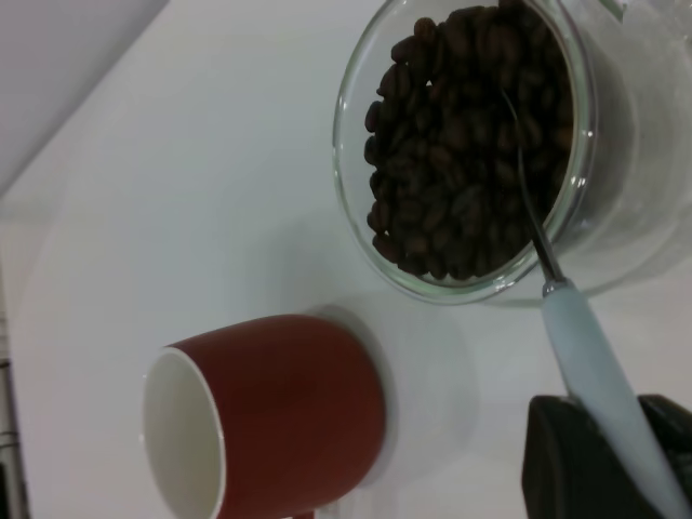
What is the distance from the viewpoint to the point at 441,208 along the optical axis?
7.25 inches

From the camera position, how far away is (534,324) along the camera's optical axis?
9.70 inches

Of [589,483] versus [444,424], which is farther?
[444,424]

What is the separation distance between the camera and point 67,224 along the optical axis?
636 mm

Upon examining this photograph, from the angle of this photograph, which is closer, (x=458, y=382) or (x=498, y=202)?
(x=498, y=202)

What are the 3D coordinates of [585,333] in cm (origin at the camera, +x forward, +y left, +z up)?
(13.0, -4.8, -1.3)

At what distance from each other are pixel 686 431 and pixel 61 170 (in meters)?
0.639

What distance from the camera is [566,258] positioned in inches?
9.25

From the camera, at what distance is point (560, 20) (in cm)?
14.9

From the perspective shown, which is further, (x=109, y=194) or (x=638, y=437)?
(x=109, y=194)

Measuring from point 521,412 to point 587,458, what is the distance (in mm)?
159

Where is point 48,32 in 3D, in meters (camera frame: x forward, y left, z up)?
(0.495, 0.218, 0.174)

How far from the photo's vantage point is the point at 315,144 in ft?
1.117

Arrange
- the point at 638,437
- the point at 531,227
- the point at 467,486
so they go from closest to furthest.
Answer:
the point at 638,437
the point at 531,227
the point at 467,486

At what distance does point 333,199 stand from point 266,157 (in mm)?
65

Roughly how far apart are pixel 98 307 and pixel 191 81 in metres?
0.247

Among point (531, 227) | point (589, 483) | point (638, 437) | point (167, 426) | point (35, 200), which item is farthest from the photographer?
point (35, 200)

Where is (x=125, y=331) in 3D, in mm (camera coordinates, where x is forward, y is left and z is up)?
(542, 176, -54)

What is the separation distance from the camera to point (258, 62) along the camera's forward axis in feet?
1.240

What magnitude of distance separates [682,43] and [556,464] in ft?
0.513

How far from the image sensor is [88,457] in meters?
0.632

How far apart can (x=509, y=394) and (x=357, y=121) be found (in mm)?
124

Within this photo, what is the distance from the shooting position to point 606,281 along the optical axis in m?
0.225
